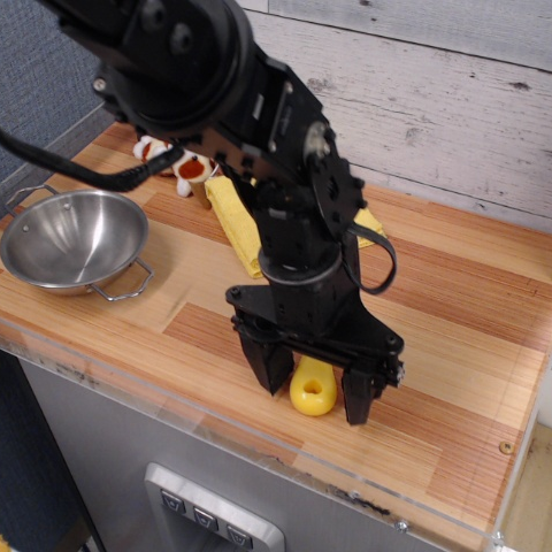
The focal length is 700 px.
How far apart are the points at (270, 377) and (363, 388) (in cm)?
6.7
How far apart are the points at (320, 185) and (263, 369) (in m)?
0.146
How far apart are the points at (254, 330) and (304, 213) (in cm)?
10.3
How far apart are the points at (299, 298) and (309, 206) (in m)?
0.054
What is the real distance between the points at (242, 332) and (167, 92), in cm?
19.6
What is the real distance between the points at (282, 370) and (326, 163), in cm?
16.6
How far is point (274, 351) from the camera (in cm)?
40.0
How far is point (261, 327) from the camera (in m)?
0.383
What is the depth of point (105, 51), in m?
0.190
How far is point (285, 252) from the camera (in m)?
0.318
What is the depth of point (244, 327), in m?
0.383
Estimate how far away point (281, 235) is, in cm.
31.1
